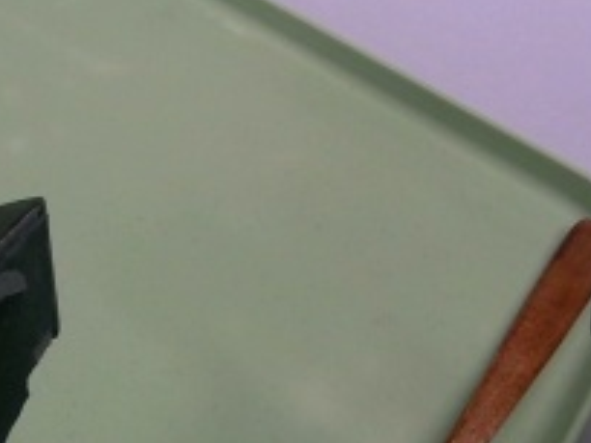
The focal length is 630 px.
the depth at the spot at (259, 134)? (in inches) Round it.
=> around 9 inches
How far into the scene is the spot at (505, 111), counting from the camera? (in inches) Round it.
=> around 10 inches
If you measured straight from the spot at (250, 56) to the spot at (540, 108) with a ruler, what would you get? (in inches) Round it.
=> around 5 inches
Figure out whether the spot at (91, 334) or the spot at (250, 56) is nearer the camera.
=> the spot at (91, 334)
